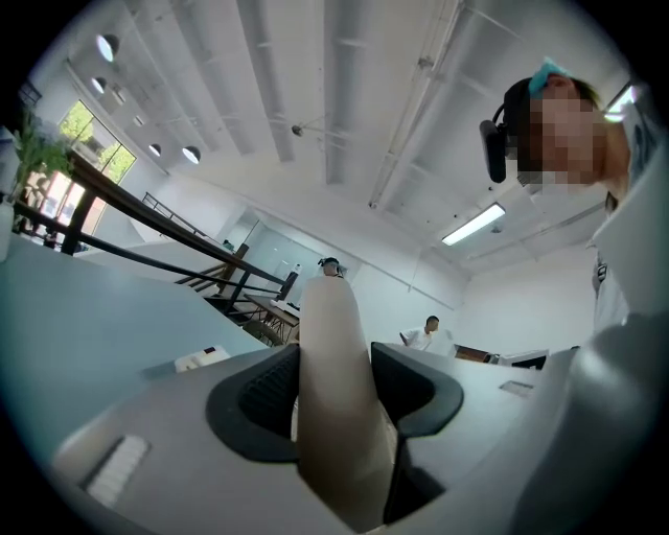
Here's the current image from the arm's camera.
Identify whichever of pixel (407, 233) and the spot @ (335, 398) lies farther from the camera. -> pixel (407, 233)
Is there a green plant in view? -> Yes, there is a green plant at the left.
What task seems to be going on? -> The gripper seems to be holding a smooth, pale, elongated object upright between its black jaws.
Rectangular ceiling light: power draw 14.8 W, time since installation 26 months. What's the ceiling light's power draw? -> The rectangular ceiling light draws 14.8 W.
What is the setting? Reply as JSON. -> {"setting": "indoor room with a high white ceiling"}
